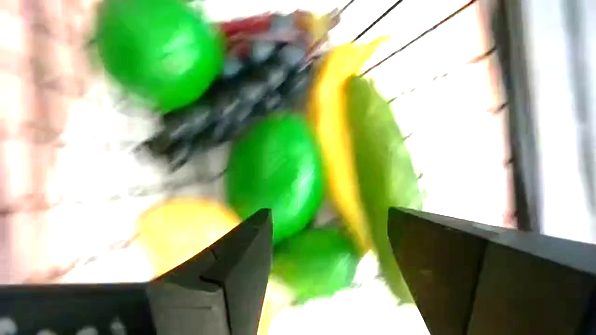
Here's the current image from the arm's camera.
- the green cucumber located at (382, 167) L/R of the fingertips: Right.
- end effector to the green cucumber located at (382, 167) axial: 6.9 centimeters.
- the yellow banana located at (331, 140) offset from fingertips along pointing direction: 8.2 centimeters.
